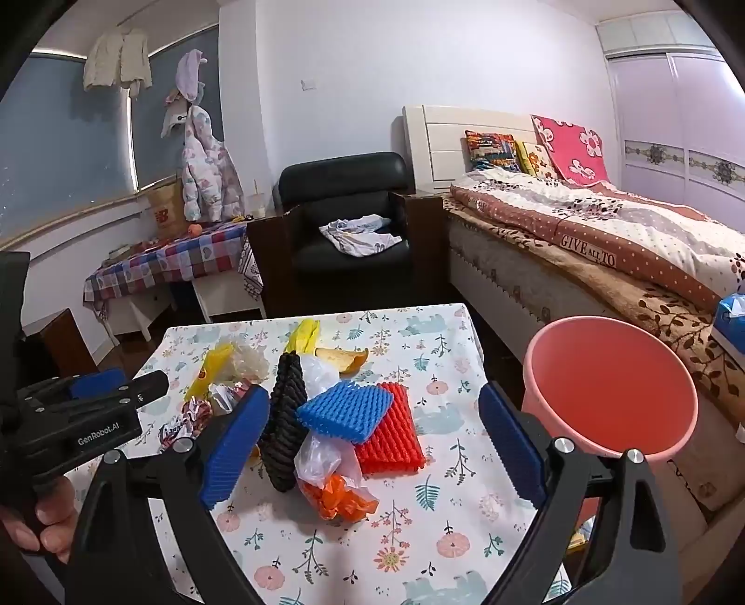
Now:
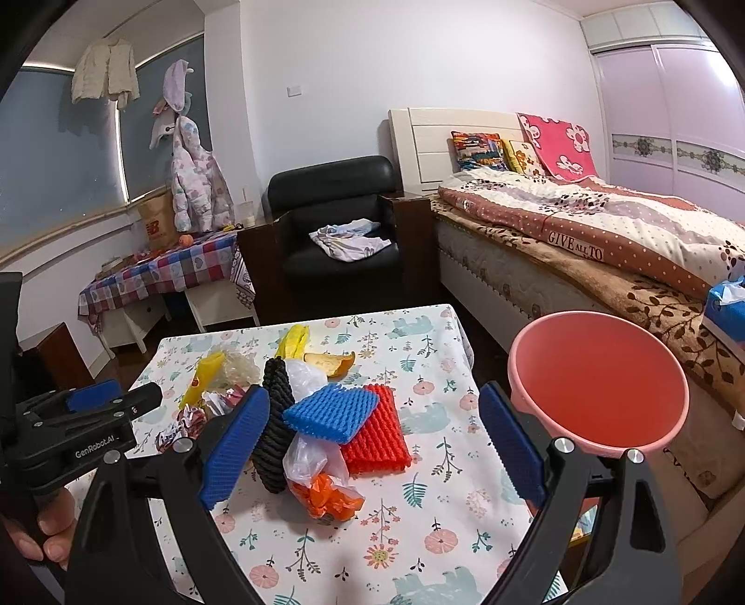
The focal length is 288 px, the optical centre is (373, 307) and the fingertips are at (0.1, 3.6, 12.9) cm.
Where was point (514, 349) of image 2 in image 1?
[530, 352]
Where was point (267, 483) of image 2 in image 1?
[276, 482]
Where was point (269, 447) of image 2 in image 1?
[281, 446]
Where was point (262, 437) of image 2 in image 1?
[273, 436]
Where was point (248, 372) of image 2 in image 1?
[257, 365]
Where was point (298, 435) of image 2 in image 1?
[311, 434]
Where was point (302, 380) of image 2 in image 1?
[314, 376]
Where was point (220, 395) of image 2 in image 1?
[228, 388]
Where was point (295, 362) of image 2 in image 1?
[307, 357]
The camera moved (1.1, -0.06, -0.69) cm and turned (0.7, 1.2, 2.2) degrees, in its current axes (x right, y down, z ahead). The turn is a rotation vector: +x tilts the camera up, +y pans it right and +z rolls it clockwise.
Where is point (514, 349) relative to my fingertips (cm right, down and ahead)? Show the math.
In image 1: (530, 352)
Lens distortion: too large to triangulate
Depth ≈ 27.2 cm
Right of the camera ≈ 14.7 cm
Down from the camera ≈ 4.5 cm
From the fingertips = (right, down, depth) - fingertips = (14.7, 4.5, 27.2) - (0.1, 3.6, 12.9) = (14.6, 0.9, 14.3) cm
Between the fingers? no
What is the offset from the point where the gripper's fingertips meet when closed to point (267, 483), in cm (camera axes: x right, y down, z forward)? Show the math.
In image 1: (276, 482)
Lens distortion: too large to triangulate
Depth ≈ 18.6 cm
Right of the camera ≈ -8.4 cm
Down from the camera ≈ 14.1 cm
From the fingertips = (right, down, depth) - fingertips = (-8.4, 14.1, 18.6) - (0.1, 3.6, 12.9) = (-8.5, 10.5, 5.7) cm
Between the fingers? no
